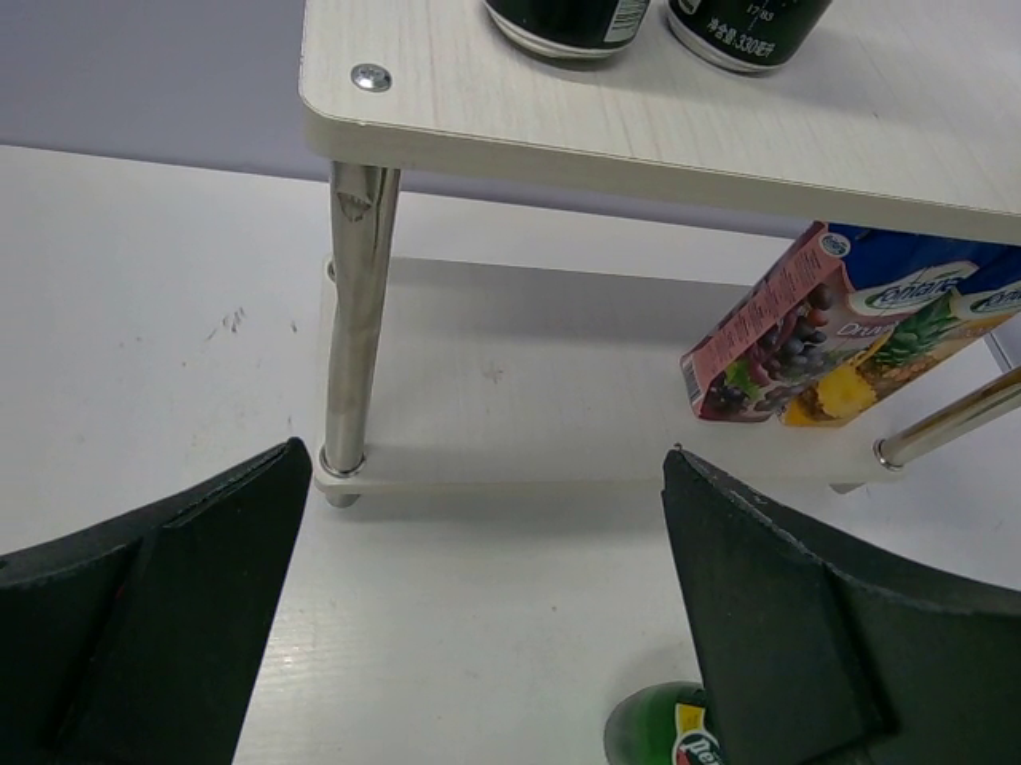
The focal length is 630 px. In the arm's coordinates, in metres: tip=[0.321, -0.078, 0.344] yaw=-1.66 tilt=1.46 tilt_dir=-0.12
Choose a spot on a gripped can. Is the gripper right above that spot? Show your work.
Gripped can: pixel (742, 35)
Where the gripper would land: (371, 667)
Gap right in the image ~ 0.081 m
Gap up in the image ~ 0.162 m
Image right, in the arm's axes = (cos(yaw), sin(yaw)) = (cos(-1.66), sin(-1.66)) = (-0.089, -0.996)
Image up, in the arm's axes = (-sin(yaw), cos(yaw)) = (0.996, -0.089)
Move = gap right * image right + gap up * image up = 0.081 * (-0.089, -0.996) + 0.162 * (0.996, -0.089) = (0.154, -0.095) m
New position = tip + move = (0.321, -0.078) + (0.154, -0.095) = (0.475, -0.173) m
Distance to move = sqrt(0.154**2 + (-0.095)**2) = 0.181 m
Lined up (within 0.02 m)? 0.181 >= 0.02, so no
